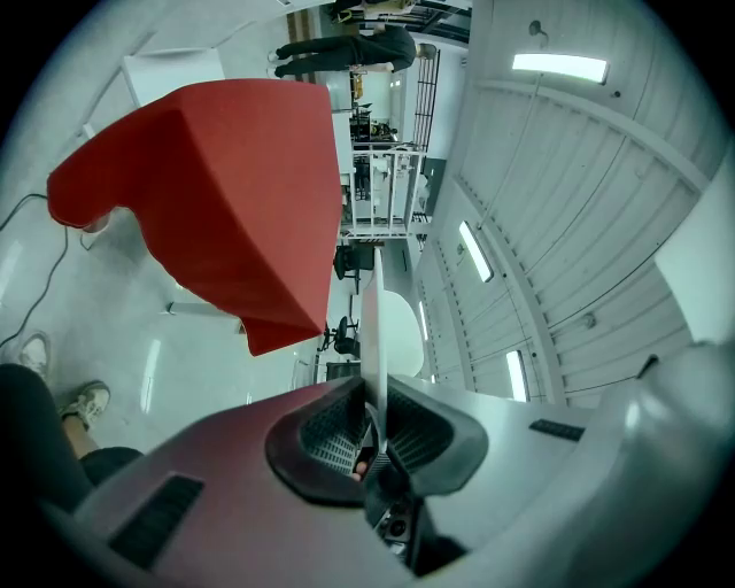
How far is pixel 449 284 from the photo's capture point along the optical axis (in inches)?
153.07

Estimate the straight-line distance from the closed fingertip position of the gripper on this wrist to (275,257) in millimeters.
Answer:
252

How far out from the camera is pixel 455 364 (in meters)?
3.710

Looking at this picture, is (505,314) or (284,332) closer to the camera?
(284,332)

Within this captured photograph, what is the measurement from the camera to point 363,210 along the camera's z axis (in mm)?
5361

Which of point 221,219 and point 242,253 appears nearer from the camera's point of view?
point 221,219

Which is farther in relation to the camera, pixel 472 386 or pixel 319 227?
pixel 472 386

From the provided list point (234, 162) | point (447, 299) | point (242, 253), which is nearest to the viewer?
point (234, 162)

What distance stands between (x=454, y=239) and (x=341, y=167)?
11.284 ft

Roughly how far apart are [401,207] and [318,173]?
4.127 meters

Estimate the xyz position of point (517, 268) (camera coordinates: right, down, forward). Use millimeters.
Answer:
(1896, -320, 1761)

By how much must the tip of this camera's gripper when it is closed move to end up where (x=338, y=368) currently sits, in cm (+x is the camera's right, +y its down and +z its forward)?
(-31.6, 80.0, 178.9)

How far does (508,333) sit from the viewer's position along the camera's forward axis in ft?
6.891

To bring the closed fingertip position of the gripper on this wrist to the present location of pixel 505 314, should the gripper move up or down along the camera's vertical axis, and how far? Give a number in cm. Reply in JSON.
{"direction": "down", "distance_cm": 24.5}

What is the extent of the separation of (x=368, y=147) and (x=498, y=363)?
439.6cm

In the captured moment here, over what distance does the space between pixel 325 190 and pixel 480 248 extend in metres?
2.443

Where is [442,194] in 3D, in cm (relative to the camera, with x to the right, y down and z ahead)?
(180.5, -231.2, 354.9)

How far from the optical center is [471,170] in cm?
253.4

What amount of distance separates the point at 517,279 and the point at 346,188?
3.326 metres

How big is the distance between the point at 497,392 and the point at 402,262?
4.135m

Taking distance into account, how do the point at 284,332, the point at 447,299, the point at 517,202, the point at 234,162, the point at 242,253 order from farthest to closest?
the point at 447,299
the point at 517,202
the point at 284,332
the point at 242,253
the point at 234,162

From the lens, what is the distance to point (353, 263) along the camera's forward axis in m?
3.139

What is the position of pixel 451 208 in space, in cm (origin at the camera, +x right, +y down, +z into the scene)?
(196.0, -193.3, 347.9)

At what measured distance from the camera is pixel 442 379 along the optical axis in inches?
167.93

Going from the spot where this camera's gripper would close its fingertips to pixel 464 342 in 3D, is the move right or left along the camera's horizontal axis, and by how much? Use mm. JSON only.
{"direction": "right", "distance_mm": 2041}

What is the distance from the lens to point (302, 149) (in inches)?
13.04

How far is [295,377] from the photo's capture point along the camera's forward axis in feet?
6.240
